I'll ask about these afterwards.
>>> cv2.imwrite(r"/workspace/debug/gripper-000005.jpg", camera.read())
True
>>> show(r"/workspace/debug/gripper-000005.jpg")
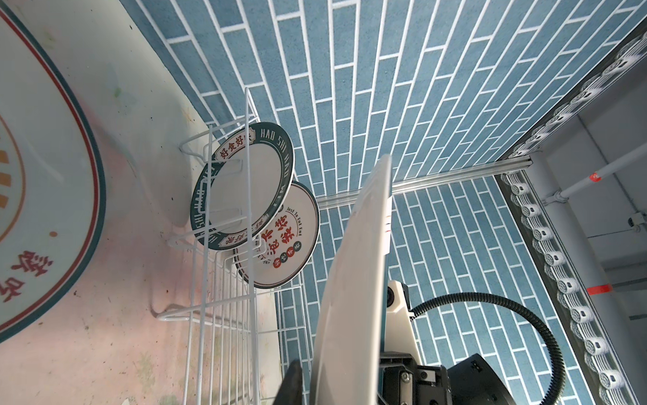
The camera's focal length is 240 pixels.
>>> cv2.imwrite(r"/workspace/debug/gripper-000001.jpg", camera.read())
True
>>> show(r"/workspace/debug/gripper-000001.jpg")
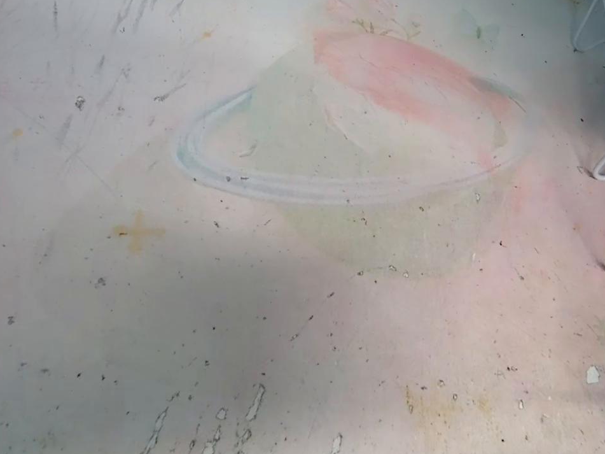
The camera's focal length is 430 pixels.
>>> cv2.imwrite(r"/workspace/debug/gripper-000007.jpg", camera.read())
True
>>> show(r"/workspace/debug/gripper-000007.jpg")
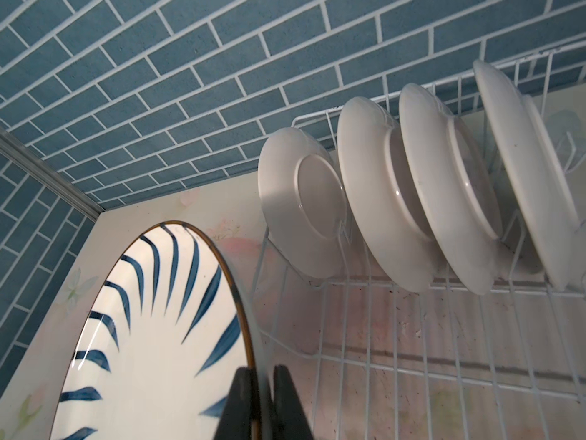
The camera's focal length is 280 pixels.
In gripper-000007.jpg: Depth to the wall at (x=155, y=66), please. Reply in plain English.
Roughly 45.1 cm from the viewpoint.

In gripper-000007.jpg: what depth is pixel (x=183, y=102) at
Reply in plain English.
The depth is 50.1 cm.

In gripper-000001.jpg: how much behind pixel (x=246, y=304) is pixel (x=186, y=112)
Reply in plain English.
Something like 4.8 cm.

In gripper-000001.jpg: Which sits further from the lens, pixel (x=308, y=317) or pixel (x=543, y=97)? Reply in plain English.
The farther one is pixel (x=543, y=97).

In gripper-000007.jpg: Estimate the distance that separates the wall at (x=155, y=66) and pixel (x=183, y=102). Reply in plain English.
The distance is about 7.1 cm.

